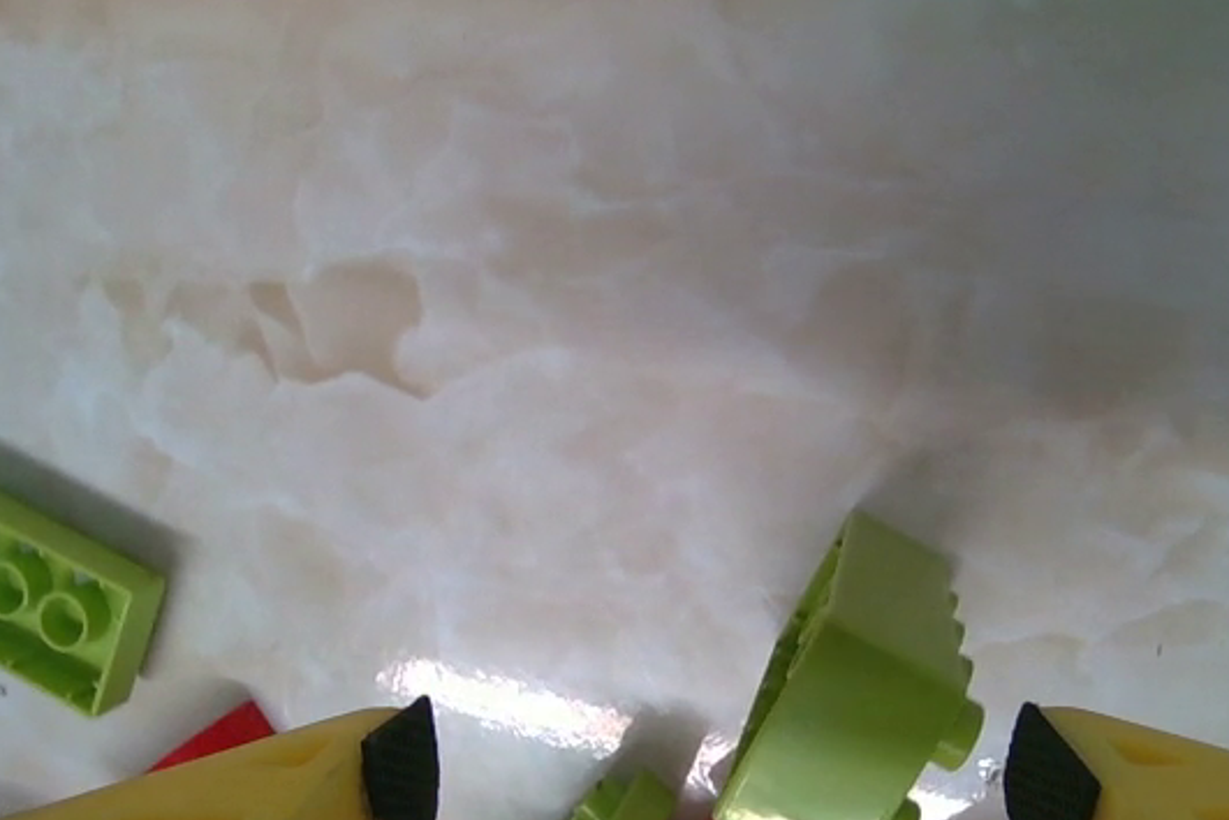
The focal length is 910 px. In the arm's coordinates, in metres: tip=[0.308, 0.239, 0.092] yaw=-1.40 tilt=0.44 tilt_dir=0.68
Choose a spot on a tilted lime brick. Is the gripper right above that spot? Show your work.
Tilted lime brick: at (864, 691)
Spot straight below the gripper: (805, 581)
Offset right in the image ≈ 0.013 m
Offset up in the image ≈ -0.004 m
Image right, in the arm's axes = (cos(yaw), sin(yaw)) = (cos(-1.40), sin(-1.40)) = (0.170, -0.985)
Image up, in the arm's axes = (-sin(yaw), cos(yaw)) = (0.985, 0.170)
Move = offset right × image right + offset up × image up = 0.013 × (0.170, -0.985) + (-0.004) × (0.985, 0.170) = (-0.002, -0.013) m
Target = tip + move = (0.308, 0.239) + (-0.002, -0.013) = (0.306, 0.226) m
Length of the move = √((-0.002)² + (-0.013)²) = 0.013 m
Lined up (within 0.02 m)? 0.013 < 0.02, so yes
